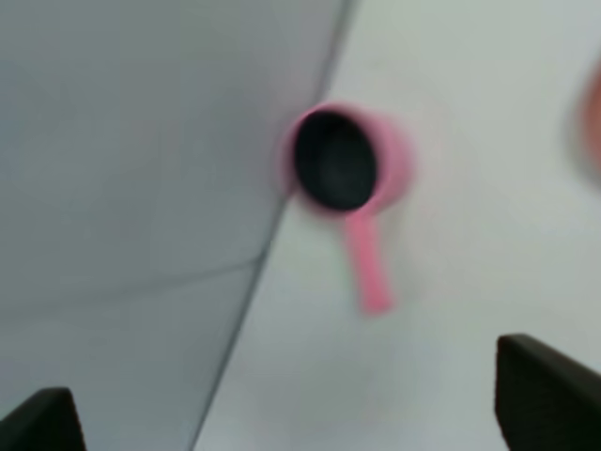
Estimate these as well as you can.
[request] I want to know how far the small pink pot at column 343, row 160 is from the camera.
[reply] approximately 46.7 centimeters
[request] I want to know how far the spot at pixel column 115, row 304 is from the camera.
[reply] approximately 44.3 centimeters
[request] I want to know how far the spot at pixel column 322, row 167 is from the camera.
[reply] approximately 47.2 centimeters
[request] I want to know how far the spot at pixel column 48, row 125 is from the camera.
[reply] approximately 32.3 centimeters
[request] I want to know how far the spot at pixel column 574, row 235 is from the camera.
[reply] approximately 39.3 centimeters
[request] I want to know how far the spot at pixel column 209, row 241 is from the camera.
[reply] approximately 48.5 centimeters
